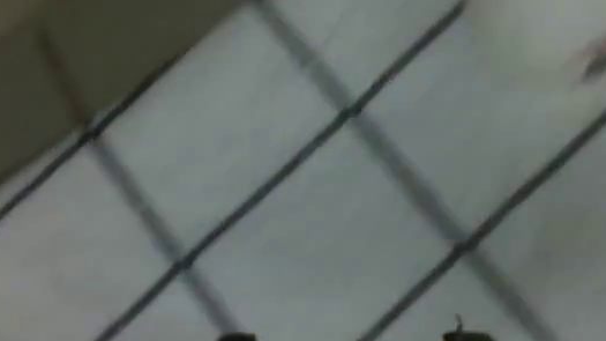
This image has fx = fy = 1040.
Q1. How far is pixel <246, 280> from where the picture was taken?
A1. around 21.3 centimeters

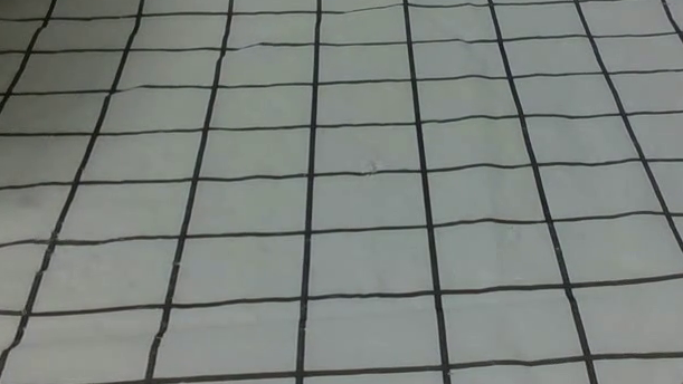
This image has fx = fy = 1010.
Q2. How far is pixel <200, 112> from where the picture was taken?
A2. around 47.3 centimeters

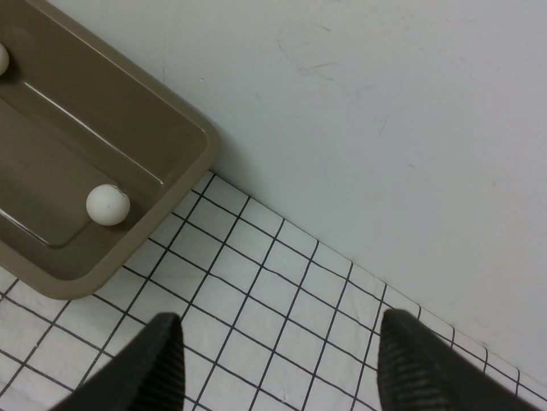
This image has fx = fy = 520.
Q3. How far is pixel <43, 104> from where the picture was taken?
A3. around 55.4 centimeters

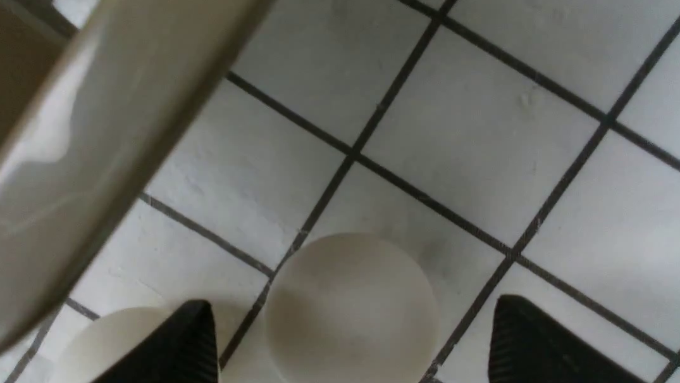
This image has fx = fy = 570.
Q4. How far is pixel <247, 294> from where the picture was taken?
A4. around 15.4 centimeters

